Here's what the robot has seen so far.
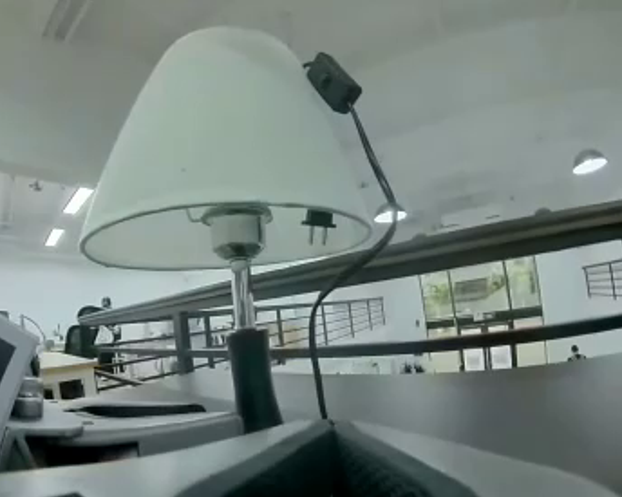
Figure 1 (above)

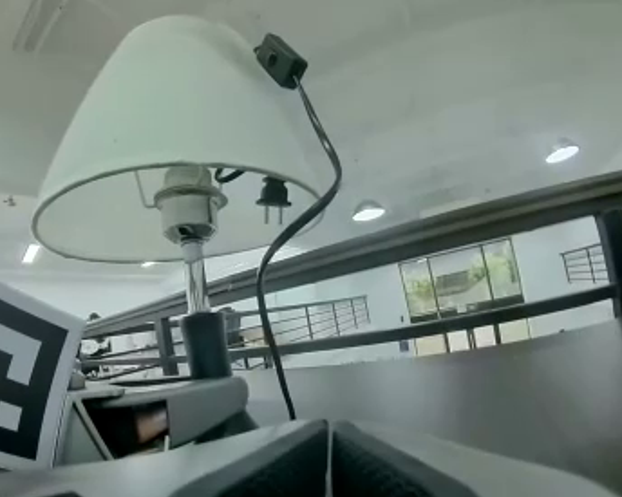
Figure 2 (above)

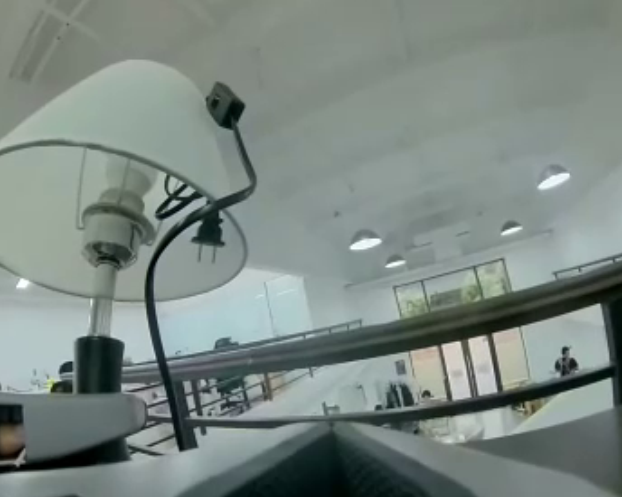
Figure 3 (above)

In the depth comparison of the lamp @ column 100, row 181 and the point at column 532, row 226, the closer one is the lamp @ column 100, row 181.
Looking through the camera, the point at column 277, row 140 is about 3.3 metres away.
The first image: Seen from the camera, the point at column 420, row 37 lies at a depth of 2.4 metres.
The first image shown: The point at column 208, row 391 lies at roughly 0.5 metres from the camera.
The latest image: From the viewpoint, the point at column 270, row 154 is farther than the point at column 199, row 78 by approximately 1.2 metres.
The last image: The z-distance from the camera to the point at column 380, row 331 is 0.6 metres.
